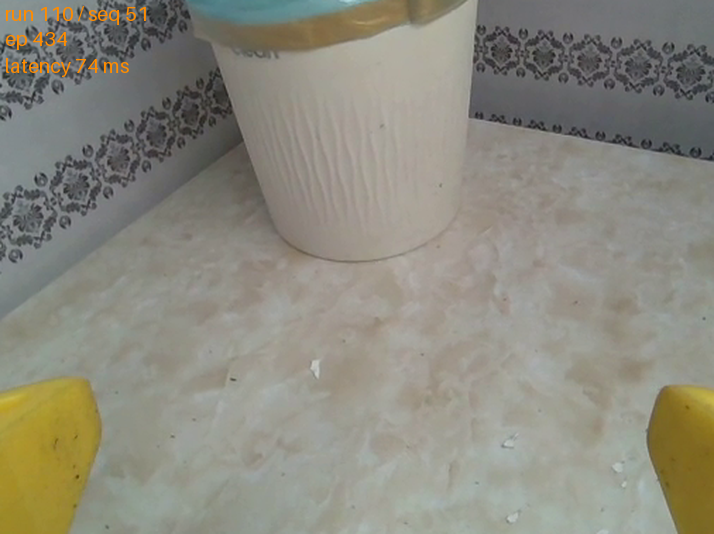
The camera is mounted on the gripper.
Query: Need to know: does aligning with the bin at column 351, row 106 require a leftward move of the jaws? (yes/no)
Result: Yes.
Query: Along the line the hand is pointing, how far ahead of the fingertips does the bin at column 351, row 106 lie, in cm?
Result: About 36.7 cm.
